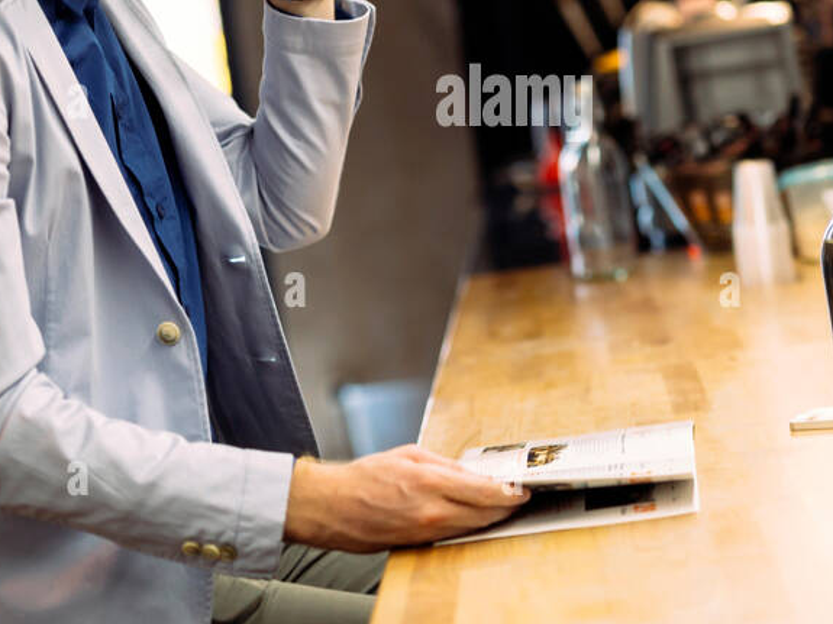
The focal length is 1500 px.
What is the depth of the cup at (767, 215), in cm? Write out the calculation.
Opposite edges: (750, 158), (768, 284)
Physical span ≈ 19.3 cm
Span in the image = √((768 − 750)² + (284 − 158)²) = 127 px
Distance = focal length × physical span ÷ span in the image = 1500 × 19.3 ÷ 127 = 228.0 cm
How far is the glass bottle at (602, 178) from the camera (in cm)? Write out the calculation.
Opposite edges: (583, 76), (604, 280)
Physical span ≈ 36.0 cm
Span in the image = √((604 − 583)² + (280 − 76)²) = 205 px
Distance = focal length × physical span ÷ span in the image = 1500 × 36.0 ÷ 205 = 263.4 cm
